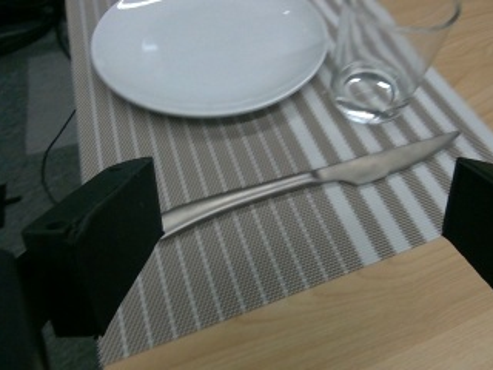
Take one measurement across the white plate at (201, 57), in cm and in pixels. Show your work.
Actual size: about 18.6 cm
Opposite edges: (93, 58), (322, 58)
Apparent size = 322 - 93 = 229 px
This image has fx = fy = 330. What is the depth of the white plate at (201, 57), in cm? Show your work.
Depth = focal length * actual size / apparent size = 330 * 18.6 / 229 = 26.8 cm
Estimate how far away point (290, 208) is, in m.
0.220
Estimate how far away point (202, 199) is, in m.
0.213
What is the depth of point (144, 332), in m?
0.176
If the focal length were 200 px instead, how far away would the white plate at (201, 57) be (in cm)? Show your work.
Depth = focal length * actual size / apparent size = 200 * 18.6 / 229 = 16.2 cm
